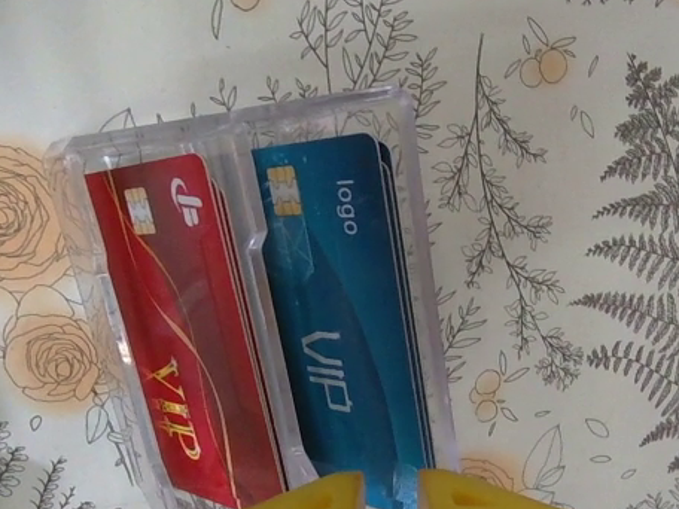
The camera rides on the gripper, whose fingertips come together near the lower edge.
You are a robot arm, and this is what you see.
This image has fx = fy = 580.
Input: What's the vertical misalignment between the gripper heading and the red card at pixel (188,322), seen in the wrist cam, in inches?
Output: up 0.2in
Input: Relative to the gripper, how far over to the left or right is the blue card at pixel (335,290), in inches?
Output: left 0.5in
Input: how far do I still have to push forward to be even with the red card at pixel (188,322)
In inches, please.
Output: 1.9in
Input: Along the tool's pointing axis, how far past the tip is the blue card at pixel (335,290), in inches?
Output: 1.8in
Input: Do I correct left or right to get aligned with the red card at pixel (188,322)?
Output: left
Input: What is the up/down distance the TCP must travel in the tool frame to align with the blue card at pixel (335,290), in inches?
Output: up 0.6in
